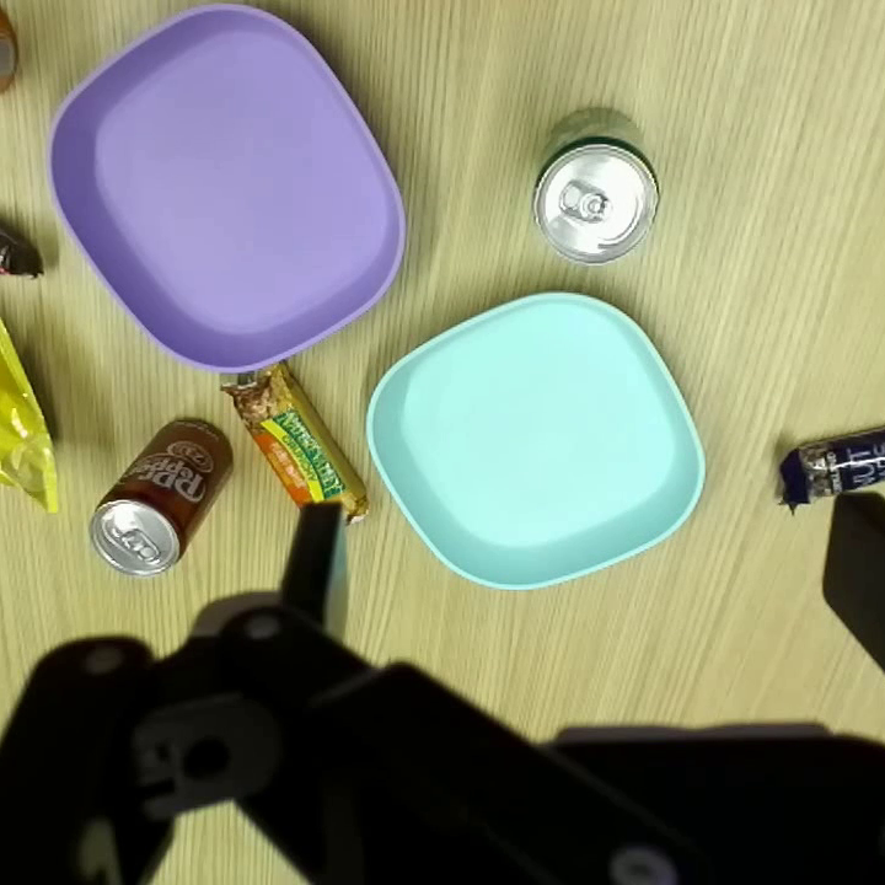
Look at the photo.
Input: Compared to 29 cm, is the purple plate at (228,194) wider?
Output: nope
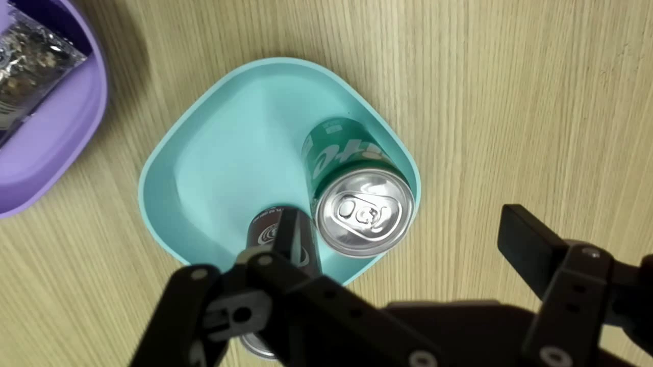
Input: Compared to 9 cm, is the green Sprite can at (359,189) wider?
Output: nope
